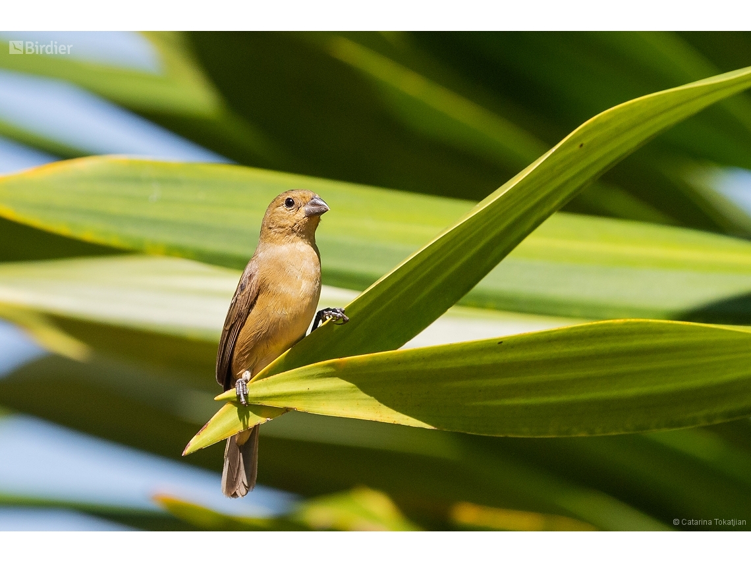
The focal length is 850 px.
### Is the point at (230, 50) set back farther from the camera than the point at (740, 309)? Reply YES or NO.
YES.

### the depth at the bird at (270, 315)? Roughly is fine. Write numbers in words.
Two hundred seventy-five millimetres.

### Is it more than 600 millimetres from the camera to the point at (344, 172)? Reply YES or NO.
NO.

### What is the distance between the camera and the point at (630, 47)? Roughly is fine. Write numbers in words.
Three hundred one millimetres.

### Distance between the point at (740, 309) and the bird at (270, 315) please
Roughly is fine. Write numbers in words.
One hundred fifty-two millimetres.

